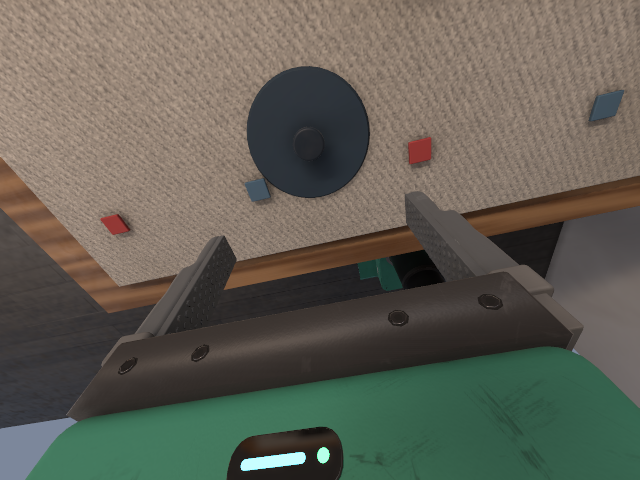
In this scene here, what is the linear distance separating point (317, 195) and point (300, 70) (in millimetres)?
185

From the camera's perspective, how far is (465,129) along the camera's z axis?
39.1cm

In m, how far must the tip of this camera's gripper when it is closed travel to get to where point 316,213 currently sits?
0.312

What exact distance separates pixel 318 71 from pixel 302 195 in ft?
0.606

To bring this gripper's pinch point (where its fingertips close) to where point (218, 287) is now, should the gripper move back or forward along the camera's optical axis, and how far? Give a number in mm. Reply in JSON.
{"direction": "back", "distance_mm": 19}

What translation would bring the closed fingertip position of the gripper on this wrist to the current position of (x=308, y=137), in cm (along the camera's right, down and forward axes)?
(-1.4, -14.3, 20.5)

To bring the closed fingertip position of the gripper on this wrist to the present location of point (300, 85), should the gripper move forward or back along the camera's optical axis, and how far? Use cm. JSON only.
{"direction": "forward", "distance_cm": 19.6}

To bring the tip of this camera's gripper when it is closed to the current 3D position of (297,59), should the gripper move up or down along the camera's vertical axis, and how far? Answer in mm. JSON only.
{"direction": "up", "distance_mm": 241}

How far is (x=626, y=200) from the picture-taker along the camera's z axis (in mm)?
482

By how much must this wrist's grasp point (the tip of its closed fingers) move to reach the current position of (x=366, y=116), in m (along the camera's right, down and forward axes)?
(0.074, -0.182, 0.221)

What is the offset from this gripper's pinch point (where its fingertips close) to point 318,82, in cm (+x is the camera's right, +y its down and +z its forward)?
(0.1, -21.6, 19.5)

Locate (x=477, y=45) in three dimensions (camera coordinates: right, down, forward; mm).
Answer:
(215, -265, 334)

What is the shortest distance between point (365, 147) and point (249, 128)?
0.184 meters

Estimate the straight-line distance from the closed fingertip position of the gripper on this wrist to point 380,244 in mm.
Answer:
392

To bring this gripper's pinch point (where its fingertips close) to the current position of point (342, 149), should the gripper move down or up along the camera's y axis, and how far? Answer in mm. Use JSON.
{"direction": "up", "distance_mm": 140}

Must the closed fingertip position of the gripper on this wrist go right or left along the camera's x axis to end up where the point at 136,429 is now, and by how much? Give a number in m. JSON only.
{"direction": "left", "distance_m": 0.034}

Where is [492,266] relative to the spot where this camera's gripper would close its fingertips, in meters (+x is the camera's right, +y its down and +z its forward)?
(0.059, 0.016, -0.073)

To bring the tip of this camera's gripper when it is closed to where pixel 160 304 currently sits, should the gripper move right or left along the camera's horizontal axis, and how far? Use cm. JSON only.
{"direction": "left", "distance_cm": 6.6}

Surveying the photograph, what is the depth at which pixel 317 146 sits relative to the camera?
0.365 metres

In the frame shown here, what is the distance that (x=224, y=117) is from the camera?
0.372 m
